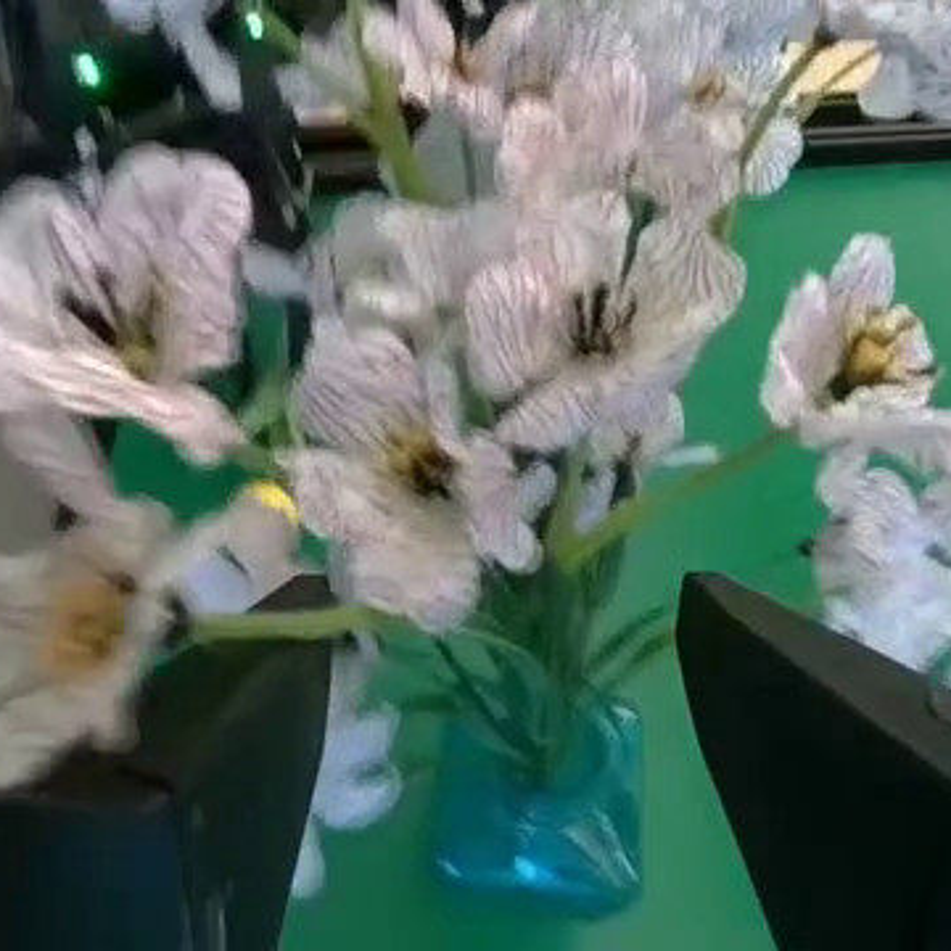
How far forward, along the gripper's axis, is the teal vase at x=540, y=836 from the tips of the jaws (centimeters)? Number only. 11.8
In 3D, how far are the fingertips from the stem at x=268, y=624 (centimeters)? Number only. 3.4
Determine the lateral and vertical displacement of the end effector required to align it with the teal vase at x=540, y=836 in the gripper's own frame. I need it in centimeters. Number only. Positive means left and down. [-2.6, 14.8]
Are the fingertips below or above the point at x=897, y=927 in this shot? above
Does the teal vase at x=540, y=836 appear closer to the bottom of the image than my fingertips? yes
